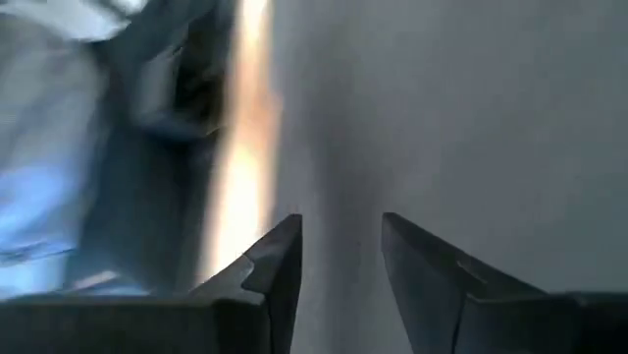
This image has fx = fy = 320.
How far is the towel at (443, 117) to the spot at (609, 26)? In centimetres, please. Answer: Around 7.1 centimetres
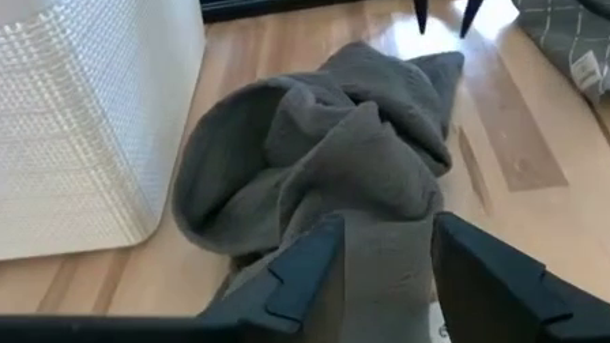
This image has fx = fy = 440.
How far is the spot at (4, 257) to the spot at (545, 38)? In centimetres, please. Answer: Around 55.1 centimetres
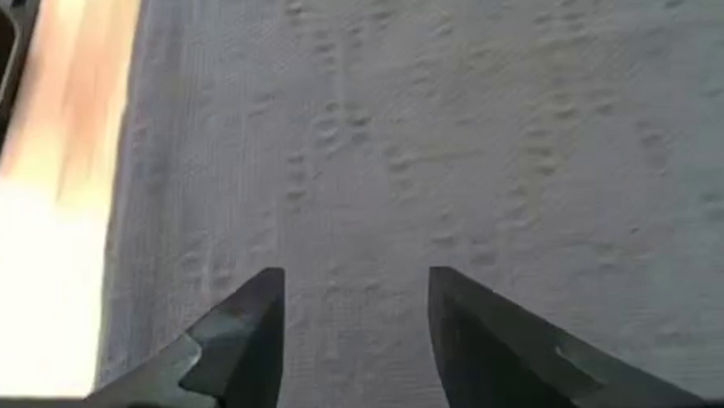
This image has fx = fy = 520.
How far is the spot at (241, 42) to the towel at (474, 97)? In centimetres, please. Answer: Around 8.5 centimetres
